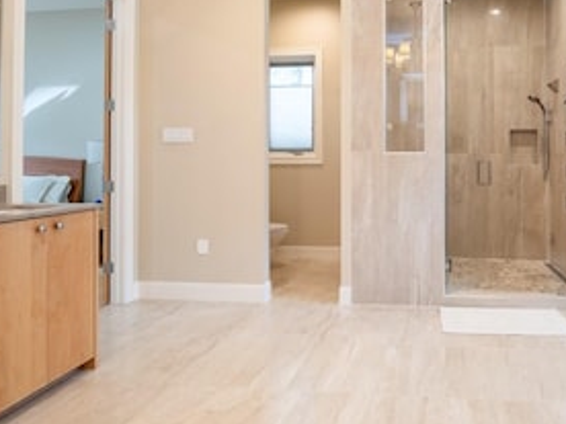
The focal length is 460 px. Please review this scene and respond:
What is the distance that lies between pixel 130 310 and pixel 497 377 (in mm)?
2522

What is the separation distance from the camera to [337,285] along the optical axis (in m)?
4.01

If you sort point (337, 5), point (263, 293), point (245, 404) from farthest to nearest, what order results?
point (337, 5) > point (263, 293) > point (245, 404)

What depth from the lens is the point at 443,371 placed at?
2254 millimetres

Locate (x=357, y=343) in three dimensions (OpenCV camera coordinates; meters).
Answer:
(0.47, 0.72, 2.71)

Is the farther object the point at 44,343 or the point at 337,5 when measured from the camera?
the point at 337,5

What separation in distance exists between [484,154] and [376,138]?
1.78 m

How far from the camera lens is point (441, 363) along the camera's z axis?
2.35 meters

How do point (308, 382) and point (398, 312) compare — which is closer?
point (308, 382)

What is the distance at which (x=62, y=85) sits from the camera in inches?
199

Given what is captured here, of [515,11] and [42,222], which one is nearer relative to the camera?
[42,222]

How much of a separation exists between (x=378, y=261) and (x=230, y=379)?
1.34 m

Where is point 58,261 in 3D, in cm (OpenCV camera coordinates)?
(-92, 18, 240)

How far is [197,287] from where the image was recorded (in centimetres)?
378

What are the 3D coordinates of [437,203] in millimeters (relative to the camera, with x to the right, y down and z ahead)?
(1117, -62, 3122)

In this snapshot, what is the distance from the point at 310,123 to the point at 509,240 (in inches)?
96.1

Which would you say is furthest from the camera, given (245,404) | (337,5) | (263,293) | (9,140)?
(337,5)

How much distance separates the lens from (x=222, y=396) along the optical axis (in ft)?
7.43

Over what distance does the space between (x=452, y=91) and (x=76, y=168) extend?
3.67m

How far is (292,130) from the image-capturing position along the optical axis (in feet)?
16.9

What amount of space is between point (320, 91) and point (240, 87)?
1.62 m

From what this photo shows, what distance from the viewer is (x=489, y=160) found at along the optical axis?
433 cm

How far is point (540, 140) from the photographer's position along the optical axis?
4.05 meters
